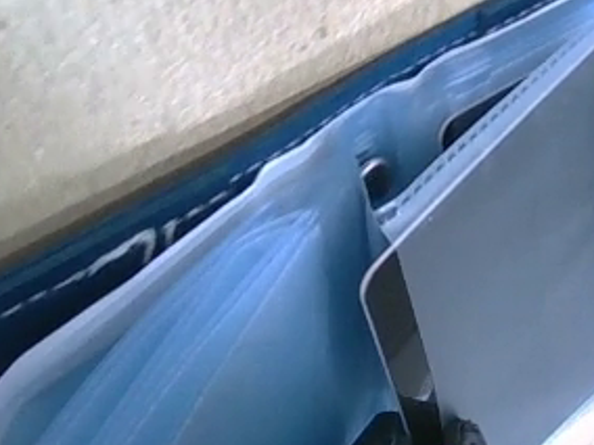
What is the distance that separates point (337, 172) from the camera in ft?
0.396

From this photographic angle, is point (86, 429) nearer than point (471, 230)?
Yes

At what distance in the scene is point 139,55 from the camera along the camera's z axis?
0.103 meters

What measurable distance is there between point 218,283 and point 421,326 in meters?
0.036

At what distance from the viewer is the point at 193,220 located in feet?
0.372

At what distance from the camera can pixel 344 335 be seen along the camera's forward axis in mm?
134

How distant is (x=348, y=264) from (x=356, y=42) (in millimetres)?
31

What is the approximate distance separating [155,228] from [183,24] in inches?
0.94

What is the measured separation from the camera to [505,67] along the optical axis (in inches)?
5.14

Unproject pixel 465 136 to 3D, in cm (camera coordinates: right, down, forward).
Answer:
(2.5, -1.2, 13.0)

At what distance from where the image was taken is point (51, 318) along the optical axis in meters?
0.108

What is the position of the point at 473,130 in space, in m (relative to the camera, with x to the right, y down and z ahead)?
(0.026, -0.013, 0.130)

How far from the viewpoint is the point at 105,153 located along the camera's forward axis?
106 mm

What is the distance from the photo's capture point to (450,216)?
133 mm

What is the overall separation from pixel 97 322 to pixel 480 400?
76mm

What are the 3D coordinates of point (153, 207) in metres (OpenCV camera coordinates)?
(-0.016, -0.001, 0.110)

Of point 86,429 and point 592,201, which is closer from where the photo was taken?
point 86,429

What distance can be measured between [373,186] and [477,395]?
52 mm

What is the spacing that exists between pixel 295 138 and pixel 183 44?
2.0cm

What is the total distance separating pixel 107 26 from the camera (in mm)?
99
